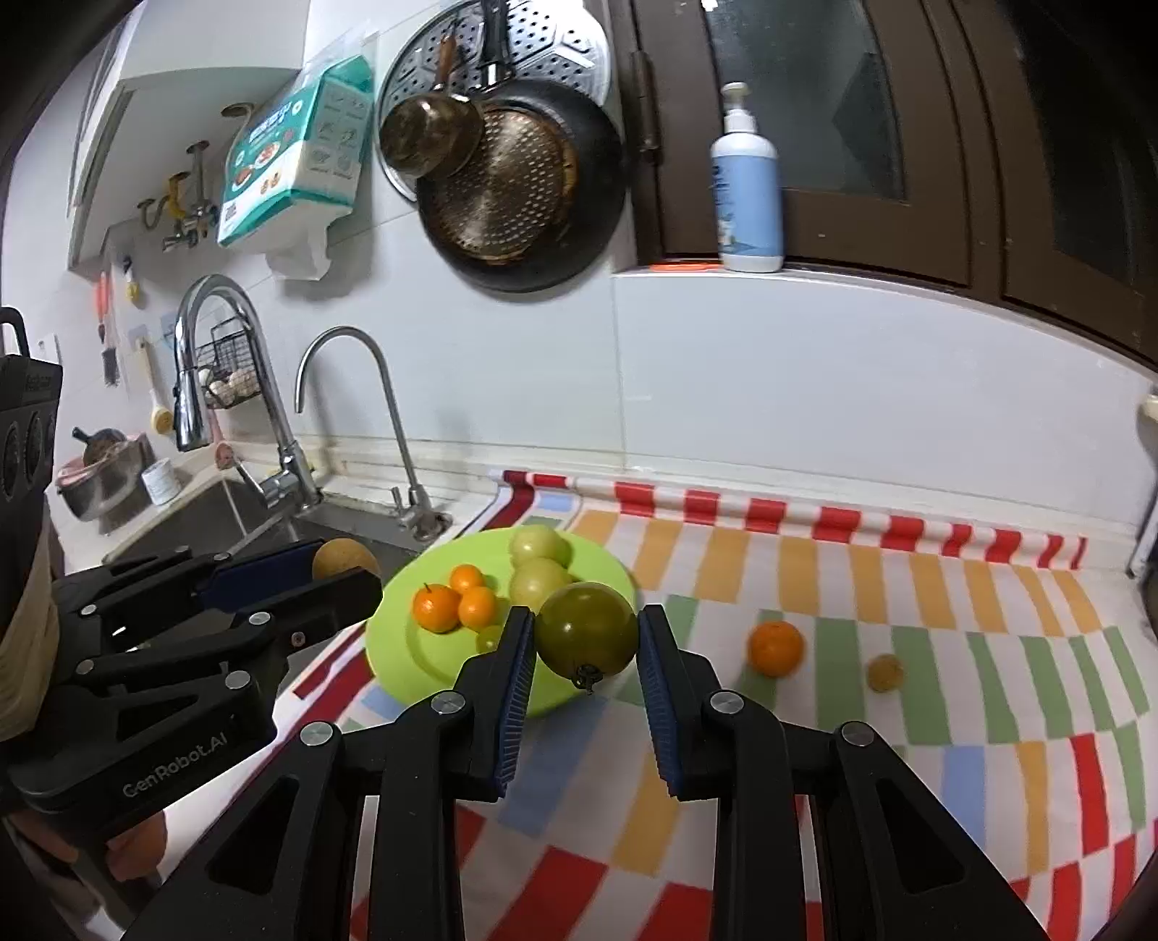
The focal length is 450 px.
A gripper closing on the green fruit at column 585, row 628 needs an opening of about 1.1 in.
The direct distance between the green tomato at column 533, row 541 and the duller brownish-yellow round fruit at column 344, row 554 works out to 9.2 in.
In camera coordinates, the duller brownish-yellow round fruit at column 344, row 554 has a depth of 5.7 in.
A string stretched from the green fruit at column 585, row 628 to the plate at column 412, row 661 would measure 9.9 in.
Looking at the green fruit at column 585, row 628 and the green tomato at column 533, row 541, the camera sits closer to the green fruit.
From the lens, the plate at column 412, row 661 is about 12.0 in away.
